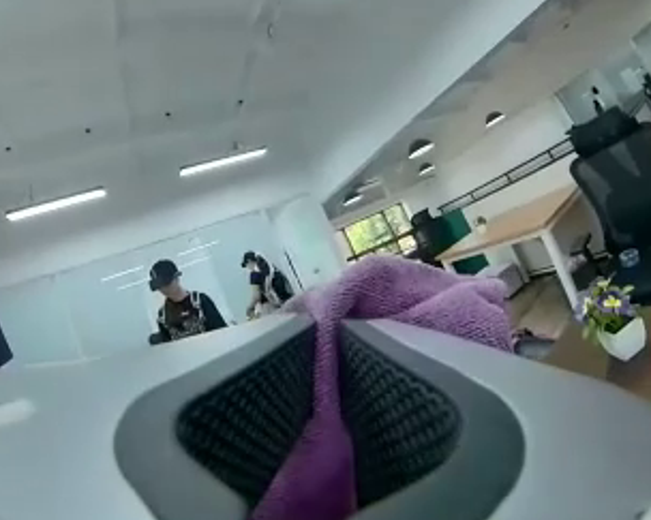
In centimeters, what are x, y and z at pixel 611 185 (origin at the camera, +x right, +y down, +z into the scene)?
(150.5, -29.0, 134.3)

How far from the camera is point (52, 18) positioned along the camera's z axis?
5.686ft

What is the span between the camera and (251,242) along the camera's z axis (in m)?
5.518

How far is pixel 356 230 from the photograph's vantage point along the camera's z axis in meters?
6.676

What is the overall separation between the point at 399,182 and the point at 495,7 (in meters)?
4.902

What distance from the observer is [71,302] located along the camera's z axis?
13.668 ft

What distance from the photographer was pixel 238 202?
213.52 inches

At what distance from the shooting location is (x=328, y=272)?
6.118m

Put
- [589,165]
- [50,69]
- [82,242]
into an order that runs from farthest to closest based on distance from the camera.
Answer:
[82,242] > [50,69] > [589,165]

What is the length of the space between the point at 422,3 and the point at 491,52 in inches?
37.26

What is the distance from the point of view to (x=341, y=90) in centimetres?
420.0

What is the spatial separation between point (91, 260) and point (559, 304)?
564.5cm

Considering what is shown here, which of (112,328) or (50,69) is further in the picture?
(112,328)

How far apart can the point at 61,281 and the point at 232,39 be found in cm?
417.6

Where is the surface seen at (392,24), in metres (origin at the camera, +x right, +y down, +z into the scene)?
(0.787, -2.627, 2.961)

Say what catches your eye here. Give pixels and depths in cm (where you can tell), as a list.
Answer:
- small flower pot (615, 324): 47.1 cm
- purple cloth (401, 298)

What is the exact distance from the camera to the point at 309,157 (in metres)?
5.739

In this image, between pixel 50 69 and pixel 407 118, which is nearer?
pixel 50 69
